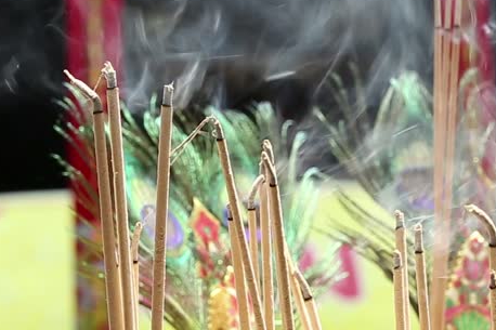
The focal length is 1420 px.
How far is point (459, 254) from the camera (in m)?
0.894
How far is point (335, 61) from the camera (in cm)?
86.0
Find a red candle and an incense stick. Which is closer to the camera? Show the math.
Red candle: at (93, 35), depth ≈ 80.6 cm
Incense stick: at (255, 220), depth ≈ 55.5 cm
Comparison: 55.5 < 80.6
Closer: incense stick
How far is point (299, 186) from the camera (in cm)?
85.5
